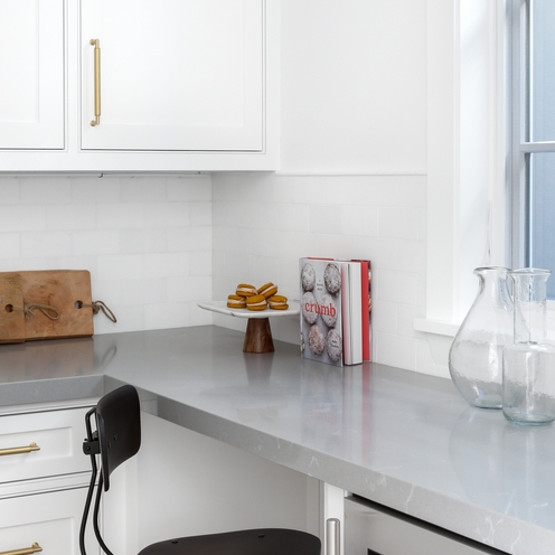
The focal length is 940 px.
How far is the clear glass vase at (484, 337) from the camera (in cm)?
179.9
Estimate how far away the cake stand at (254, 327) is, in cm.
250.2
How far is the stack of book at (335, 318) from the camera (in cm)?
229.9
